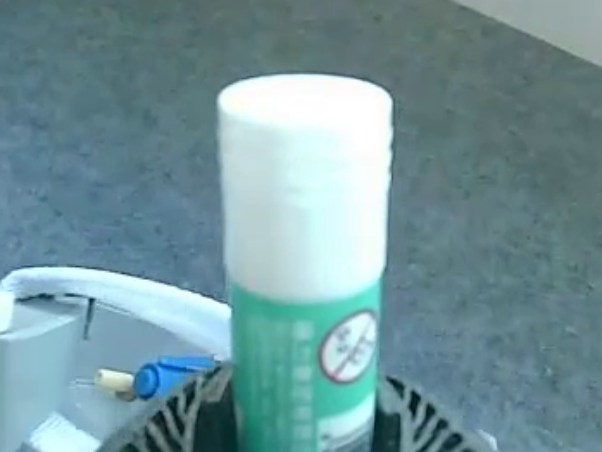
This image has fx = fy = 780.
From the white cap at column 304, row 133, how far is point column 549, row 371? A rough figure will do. 32 cm.
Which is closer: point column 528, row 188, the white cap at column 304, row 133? The white cap at column 304, row 133.
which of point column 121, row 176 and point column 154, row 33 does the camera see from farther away Point column 154, row 33.
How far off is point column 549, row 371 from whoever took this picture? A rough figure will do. 38 cm.
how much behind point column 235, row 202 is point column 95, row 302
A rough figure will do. 11 cm.
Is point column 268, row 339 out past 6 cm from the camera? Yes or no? Yes.
